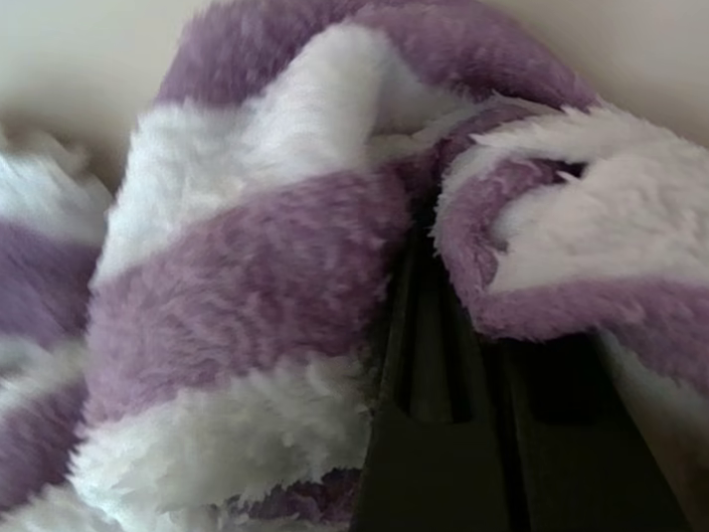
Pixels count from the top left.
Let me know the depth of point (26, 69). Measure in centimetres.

14.8 centimetres

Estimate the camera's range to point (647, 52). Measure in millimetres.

108 millimetres

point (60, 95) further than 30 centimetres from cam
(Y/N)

N

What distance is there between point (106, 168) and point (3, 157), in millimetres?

21 millimetres

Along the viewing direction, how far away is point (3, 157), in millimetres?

149 millimetres

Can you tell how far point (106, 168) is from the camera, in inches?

6.1 inches

